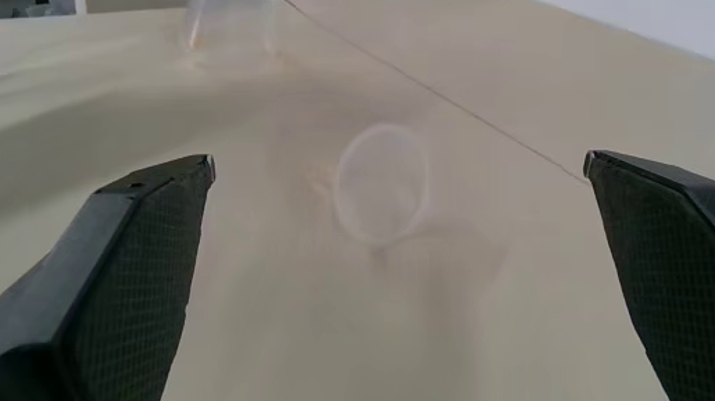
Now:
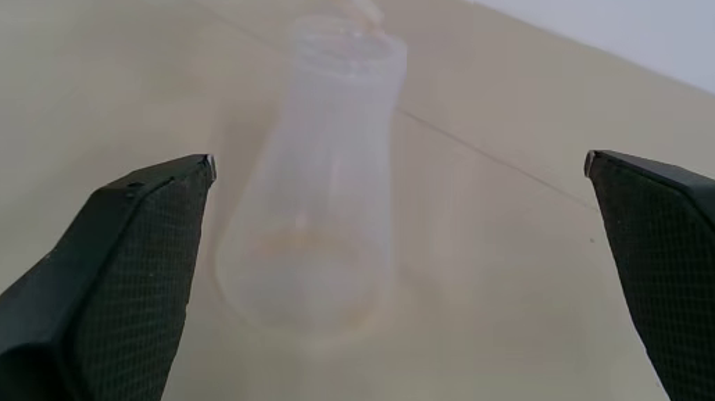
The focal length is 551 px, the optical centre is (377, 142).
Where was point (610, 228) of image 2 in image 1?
on the gripper
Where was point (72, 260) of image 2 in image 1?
on the gripper
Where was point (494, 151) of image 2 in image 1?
out of view
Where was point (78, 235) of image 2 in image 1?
on the gripper
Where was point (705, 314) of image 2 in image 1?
on the gripper
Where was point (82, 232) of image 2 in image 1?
on the gripper
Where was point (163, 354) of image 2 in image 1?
on the gripper
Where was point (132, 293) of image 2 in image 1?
on the gripper
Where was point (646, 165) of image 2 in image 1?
on the gripper
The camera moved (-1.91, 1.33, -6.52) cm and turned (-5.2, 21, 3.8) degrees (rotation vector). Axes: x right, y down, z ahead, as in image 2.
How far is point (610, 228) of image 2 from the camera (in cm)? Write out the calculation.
Same point in image 1: it moves with the camera, so can't triangulate
Depth by eye ~ 9.6 cm
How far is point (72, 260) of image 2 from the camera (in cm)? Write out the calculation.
Same point in image 1: it moves with the camera, so can't triangulate
Depth by eye ~ 6.1 cm
